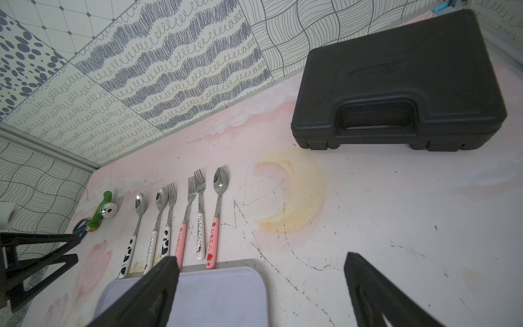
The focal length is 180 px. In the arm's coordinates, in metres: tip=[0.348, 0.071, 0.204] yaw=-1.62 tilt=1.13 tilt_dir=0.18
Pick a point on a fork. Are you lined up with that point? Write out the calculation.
Fork: at (191, 192)
Where the gripper would land if lowered straight down: (323, 286)
Offset right in the image ≈ -0.263 m
Offset up in the image ≈ 0.173 m
Image right, in the arm's axes = (cos(yaw), sin(yaw)) = (cos(-1.62), sin(-1.62)) = (-0.049, -0.999)
Image up, in the arm's axes = (-sin(yaw), cos(yaw)) = (0.999, -0.049)
Move = offset right * image right + offset up * image up = -0.263 * (-0.049, -0.999) + 0.173 * (0.999, -0.049) = (0.186, 0.254) m
Goal = tip + move = (0.348, 0.071) + (0.186, 0.254) = (0.534, 0.325) m
Length of the move = sqrt(0.186^2 + 0.254^2) = 0.315 m
Lined up (within 0.02 m)? 0.315 >= 0.02, so no
